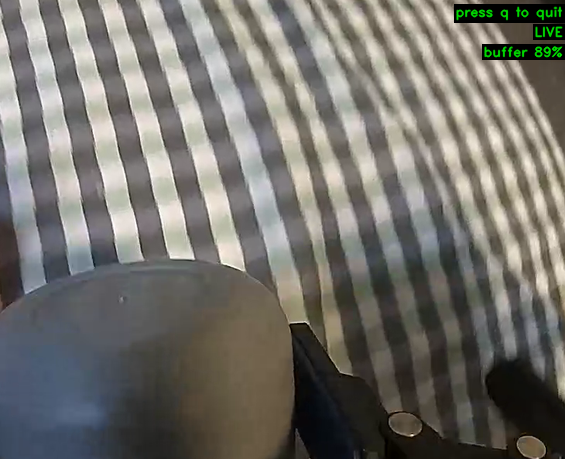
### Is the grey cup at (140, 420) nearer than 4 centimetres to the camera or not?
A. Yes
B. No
B. No

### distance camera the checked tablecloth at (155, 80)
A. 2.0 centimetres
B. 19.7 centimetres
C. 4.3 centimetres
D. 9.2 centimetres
B. 19.7 centimetres

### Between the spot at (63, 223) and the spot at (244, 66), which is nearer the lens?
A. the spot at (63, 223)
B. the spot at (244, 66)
A. the spot at (63, 223)

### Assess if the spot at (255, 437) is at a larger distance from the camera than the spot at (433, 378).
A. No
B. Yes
A. No

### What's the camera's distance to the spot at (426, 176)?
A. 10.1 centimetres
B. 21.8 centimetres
B. 21.8 centimetres

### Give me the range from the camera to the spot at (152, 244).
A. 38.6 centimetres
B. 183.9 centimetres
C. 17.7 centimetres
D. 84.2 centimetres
C. 17.7 centimetres

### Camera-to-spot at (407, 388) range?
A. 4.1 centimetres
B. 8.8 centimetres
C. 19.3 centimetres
C. 19.3 centimetres

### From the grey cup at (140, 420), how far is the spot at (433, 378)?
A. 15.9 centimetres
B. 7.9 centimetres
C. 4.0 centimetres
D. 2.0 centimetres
A. 15.9 centimetres

